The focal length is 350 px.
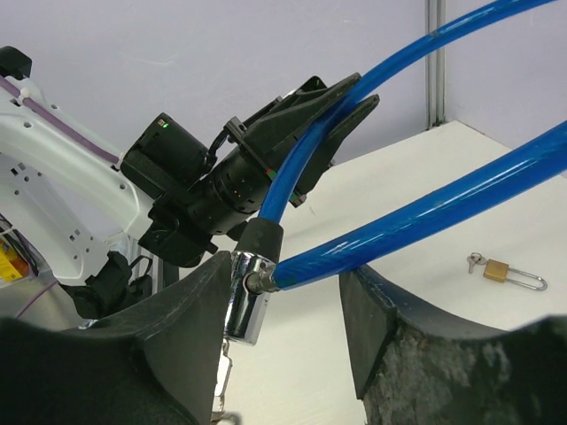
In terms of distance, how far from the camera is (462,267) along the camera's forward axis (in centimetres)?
50.9

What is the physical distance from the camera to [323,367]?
44.8 cm

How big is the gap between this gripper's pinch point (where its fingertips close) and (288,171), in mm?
57

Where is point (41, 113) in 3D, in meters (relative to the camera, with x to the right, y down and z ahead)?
(-0.225, -0.094, 0.314)

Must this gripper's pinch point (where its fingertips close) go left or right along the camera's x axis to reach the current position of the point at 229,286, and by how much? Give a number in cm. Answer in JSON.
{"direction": "left", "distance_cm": 2.3}

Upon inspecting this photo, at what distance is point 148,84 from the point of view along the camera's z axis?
0.666 m

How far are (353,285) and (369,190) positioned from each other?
0.602 metres

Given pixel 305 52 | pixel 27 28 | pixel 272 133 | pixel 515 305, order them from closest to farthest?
pixel 272 133 < pixel 515 305 < pixel 27 28 < pixel 305 52

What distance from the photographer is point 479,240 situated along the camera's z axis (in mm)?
538

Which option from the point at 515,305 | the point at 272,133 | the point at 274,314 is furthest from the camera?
the point at 274,314

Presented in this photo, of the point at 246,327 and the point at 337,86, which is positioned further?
the point at 337,86

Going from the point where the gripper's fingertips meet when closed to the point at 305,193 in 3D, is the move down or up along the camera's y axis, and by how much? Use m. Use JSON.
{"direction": "up", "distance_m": 0.035}

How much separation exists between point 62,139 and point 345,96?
0.265 m

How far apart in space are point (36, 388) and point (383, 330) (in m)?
0.069

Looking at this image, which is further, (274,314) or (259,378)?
(274,314)

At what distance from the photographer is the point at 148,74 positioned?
65.6 centimetres

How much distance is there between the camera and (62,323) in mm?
633

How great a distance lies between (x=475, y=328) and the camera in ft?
0.224

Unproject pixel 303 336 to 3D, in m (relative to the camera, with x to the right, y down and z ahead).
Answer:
(0.024, 0.169, 0.490)

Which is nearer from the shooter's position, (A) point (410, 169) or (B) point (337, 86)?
(B) point (337, 86)

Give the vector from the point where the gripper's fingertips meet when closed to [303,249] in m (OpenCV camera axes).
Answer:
(0.031, 0.040, 0.474)

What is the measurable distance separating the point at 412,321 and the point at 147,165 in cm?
28.3

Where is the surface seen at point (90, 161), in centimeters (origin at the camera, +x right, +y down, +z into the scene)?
(-18.2, -5.1, 32.0)

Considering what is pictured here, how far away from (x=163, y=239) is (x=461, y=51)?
2.329ft

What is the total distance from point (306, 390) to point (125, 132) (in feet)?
1.949

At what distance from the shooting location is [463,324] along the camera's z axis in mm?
73

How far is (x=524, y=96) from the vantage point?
60.8 cm
